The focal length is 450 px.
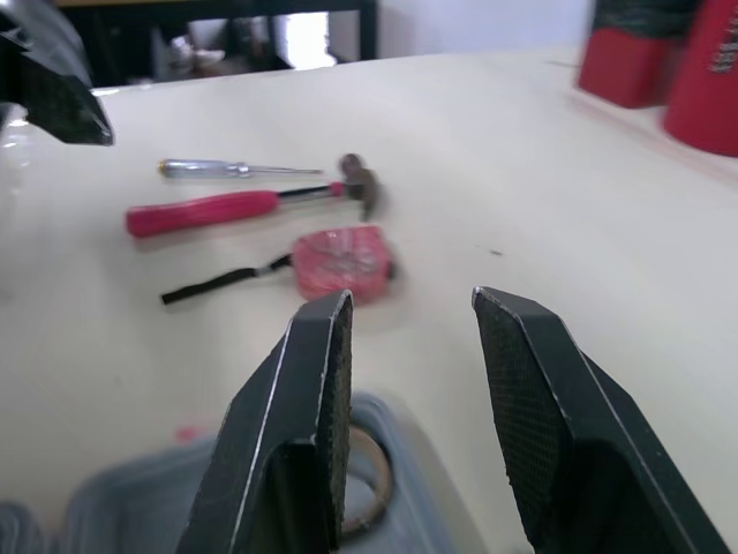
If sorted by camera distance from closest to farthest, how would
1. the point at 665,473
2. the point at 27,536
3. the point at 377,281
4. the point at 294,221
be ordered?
the point at 665,473 < the point at 27,536 < the point at 377,281 < the point at 294,221

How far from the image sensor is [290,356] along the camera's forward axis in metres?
0.070

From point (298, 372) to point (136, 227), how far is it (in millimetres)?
277

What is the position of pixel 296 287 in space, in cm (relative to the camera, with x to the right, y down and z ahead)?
(-4.3, 0.6, 27.2)

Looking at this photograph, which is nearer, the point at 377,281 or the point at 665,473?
the point at 665,473

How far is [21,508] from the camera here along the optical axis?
0.496 ft

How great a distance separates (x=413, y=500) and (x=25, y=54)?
9.25 inches

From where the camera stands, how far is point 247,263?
0.293 metres

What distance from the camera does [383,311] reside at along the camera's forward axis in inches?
10.39

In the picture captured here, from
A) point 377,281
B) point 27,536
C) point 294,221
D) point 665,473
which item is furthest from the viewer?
point 294,221

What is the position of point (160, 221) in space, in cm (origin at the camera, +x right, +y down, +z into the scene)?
(-13.9, -3.8, 30.2)

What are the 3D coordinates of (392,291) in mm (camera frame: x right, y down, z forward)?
(14, 8, 277)

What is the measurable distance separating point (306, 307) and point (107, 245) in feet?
0.921

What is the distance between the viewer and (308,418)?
60 mm

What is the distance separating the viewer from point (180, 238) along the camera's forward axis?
31.2cm

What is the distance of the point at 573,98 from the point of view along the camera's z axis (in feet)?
1.840

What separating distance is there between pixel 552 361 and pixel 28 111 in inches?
9.52

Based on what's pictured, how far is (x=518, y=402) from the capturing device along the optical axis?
7.4 centimetres

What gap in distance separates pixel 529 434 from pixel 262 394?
0.134 feet

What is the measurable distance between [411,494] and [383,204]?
226 millimetres

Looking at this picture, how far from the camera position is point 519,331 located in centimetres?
7.4

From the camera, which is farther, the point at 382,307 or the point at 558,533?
the point at 382,307

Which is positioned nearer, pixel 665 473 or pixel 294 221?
pixel 665 473
